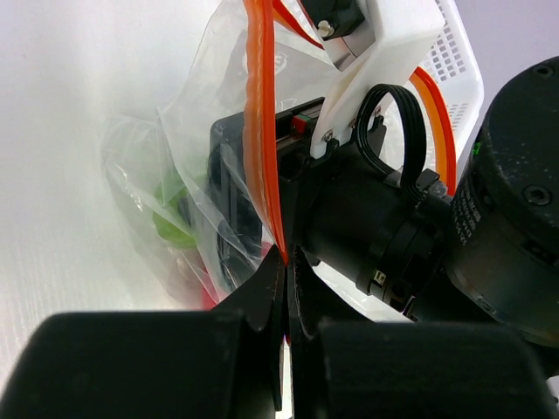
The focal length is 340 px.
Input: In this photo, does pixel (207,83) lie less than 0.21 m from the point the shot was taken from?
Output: No
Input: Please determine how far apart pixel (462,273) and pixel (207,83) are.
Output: Roughly 0.290 m
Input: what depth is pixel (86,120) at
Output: Roughly 0.261 m
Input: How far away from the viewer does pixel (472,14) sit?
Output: Roughly 0.634 m
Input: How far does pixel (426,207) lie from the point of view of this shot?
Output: Roughly 0.144 m
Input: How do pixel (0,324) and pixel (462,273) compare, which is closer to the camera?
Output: Pixel (462,273)
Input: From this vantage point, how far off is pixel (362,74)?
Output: Roughly 0.128 m
